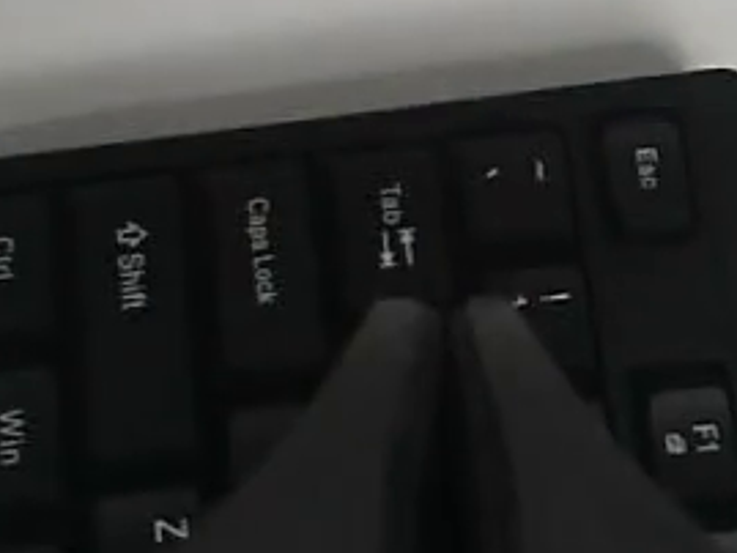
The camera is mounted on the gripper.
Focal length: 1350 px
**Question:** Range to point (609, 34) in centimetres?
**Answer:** 21.9 cm

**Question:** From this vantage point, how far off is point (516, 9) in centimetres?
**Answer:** 22.0 cm

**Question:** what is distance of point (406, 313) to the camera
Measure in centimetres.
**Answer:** 11.4 cm

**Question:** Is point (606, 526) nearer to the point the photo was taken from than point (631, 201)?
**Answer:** yes

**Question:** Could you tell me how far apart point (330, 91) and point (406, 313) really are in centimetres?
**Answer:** 11.1 cm

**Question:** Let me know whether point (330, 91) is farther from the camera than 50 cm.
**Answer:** no

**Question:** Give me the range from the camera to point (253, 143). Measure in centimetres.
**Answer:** 20.3 cm

